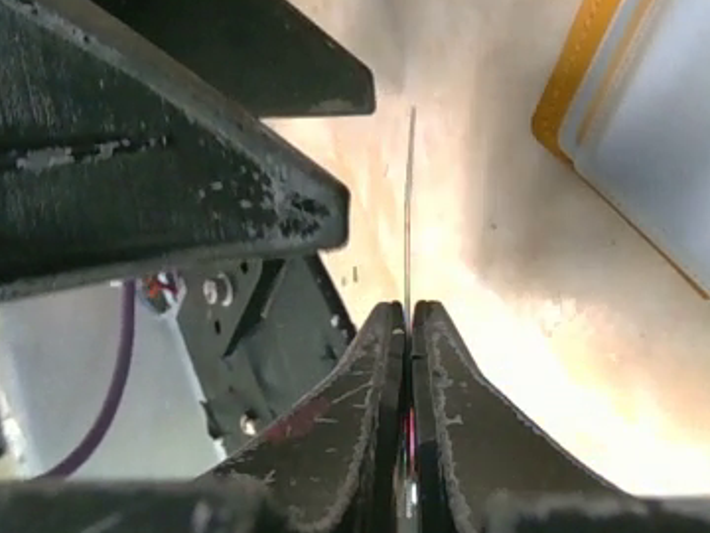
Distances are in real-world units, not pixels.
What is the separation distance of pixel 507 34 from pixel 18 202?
0.116m

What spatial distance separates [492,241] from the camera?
0.717ft

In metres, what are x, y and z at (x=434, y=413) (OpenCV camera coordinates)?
(0.009, 0.016, 0.095)

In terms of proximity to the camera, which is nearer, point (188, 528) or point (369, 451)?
point (188, 528)

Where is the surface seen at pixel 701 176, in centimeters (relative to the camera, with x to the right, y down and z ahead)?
(6.3, -1.6, 14.9)

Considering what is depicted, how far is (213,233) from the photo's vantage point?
0.156m

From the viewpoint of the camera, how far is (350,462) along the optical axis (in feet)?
0.268

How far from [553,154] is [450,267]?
2.30 inches

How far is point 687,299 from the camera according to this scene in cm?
16.9

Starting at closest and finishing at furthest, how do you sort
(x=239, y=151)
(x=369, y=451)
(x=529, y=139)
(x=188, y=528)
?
(x=188, y=528), (x=369, y=451), (x=239, y=151), (x=529, y=139)

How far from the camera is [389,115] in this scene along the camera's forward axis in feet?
0.820

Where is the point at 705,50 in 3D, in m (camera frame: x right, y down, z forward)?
(0.062, -0.038, 0.144)

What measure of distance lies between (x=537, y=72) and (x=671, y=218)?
2.23 inches

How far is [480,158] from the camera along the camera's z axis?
0.715 ft

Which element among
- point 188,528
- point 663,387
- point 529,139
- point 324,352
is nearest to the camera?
point 188,528

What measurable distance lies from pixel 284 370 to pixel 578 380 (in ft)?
0.483

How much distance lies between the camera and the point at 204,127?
0.482 feet

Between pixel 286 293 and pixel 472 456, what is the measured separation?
23.7cm

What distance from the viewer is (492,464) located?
81mm

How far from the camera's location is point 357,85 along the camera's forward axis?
0.234 metres

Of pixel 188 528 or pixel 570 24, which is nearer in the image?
pixel 188 528

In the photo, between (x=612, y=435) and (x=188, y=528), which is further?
(x=612, y=435)

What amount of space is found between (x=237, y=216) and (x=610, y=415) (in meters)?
0.097
